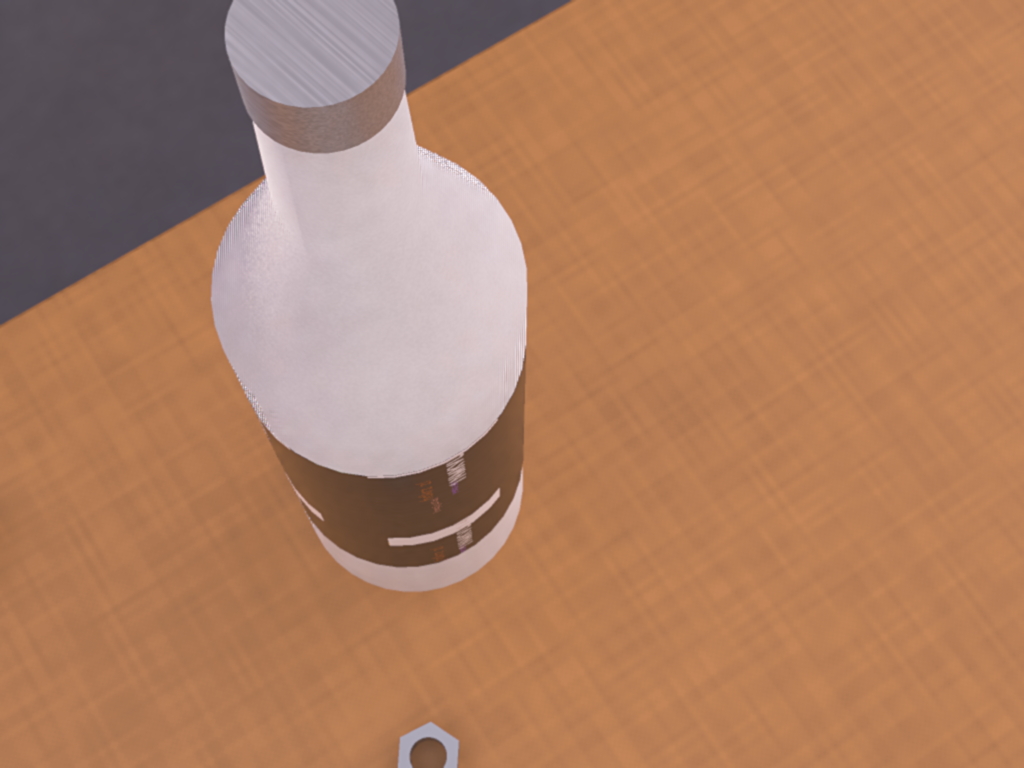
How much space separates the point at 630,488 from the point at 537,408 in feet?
0.144

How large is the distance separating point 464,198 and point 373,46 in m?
0.087

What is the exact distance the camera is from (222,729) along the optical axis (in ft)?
1.740

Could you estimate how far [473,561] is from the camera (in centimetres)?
53.0

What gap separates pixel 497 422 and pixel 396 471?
30 millimetres

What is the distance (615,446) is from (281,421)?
0.204m

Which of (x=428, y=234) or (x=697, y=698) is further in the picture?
(x=697, y=698)

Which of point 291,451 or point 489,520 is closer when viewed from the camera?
point 291,451

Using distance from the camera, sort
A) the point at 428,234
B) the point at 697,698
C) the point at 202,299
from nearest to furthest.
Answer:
the point at 428,234 → the point at 697,698 → the point at 202,299

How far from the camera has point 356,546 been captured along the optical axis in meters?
0.491

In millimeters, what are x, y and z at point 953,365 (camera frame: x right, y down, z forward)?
(159, -7, 572)

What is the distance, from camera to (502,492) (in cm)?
48.3

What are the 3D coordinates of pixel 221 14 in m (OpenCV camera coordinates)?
(-0.181, -0.231, 0.989)

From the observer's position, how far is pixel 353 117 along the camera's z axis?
0.274m

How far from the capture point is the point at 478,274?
0.356m

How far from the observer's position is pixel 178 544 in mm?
551

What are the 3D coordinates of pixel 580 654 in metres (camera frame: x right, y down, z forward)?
(0.023, 0.092, 0.538)

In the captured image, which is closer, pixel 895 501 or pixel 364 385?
pixel 364 385

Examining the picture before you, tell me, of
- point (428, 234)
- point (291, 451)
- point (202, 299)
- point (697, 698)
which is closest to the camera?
point (428, 234)

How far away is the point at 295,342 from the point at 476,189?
0.191 ft

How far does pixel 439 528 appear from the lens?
0.467m

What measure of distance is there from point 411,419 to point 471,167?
0.247 m

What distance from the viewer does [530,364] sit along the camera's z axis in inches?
22.51
